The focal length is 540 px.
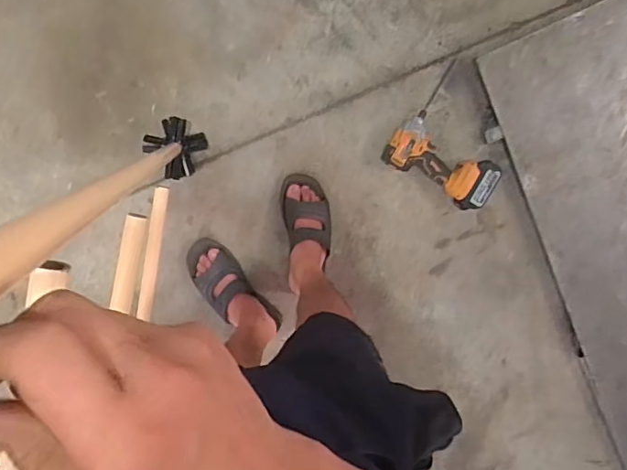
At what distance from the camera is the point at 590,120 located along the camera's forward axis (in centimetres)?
148.4

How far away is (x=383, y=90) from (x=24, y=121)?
2.737ft

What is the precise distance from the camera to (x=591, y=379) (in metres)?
1.45

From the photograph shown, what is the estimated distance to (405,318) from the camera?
4.501ft

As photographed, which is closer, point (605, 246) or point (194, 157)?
point (194, 157)

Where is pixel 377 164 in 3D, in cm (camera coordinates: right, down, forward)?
(15.7, -17.4, 132.6)

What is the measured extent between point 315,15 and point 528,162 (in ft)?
2.15

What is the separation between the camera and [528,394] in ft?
4.83

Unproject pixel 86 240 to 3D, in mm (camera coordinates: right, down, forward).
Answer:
(-519, 14, 1223)

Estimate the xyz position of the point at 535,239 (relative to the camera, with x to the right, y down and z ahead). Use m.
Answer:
(0.580, 0.011, 1.417)

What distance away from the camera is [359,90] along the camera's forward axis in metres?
1.32

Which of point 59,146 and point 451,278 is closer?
point 59,146

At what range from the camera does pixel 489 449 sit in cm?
146.6

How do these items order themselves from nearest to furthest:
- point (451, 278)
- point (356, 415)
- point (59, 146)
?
point (356, 415) < point (59, 146) < point (451, 278)

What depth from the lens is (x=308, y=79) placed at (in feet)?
4.23

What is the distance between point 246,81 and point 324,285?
528 millimetres

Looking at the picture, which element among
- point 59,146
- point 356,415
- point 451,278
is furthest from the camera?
point 451,278

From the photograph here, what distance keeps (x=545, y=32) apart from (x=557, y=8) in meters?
0.14

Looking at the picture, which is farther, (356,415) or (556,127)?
(556,127)

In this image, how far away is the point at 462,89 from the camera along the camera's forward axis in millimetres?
1390

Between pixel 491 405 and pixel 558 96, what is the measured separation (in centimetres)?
83.7

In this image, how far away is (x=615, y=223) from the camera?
4.916 ft

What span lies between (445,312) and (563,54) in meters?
0.78
